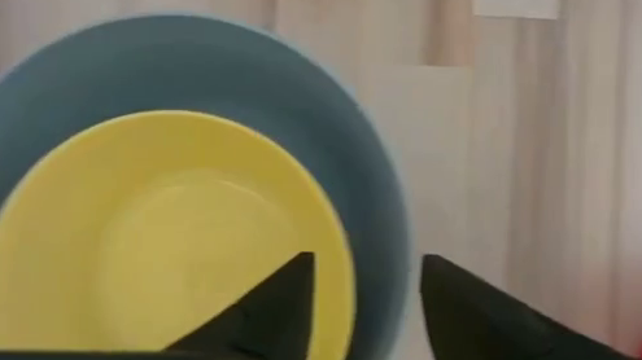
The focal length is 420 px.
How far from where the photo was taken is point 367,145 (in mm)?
144

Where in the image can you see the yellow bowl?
[145, 259]

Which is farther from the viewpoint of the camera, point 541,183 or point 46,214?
point 541,183

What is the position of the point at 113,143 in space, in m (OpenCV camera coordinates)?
(-0.074, -0.013, 0.152)

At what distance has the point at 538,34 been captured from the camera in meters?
0.195

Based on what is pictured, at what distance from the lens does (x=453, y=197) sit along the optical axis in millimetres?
190

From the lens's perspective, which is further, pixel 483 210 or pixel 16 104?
pixel 483 210

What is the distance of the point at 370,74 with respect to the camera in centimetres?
19.5

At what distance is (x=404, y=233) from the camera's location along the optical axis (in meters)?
0.136

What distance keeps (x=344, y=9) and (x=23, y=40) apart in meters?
0.148

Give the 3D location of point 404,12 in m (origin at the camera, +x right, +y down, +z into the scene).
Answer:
(0.039, -0.078, 0.197)

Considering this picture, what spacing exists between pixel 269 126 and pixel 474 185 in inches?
3.77

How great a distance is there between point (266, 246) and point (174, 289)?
4.1 cm

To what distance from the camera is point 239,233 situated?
175 mm

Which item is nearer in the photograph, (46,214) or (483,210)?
(46,214)

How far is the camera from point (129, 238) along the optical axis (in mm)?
168

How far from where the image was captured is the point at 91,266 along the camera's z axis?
159mm

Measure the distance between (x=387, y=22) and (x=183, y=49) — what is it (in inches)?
3.70
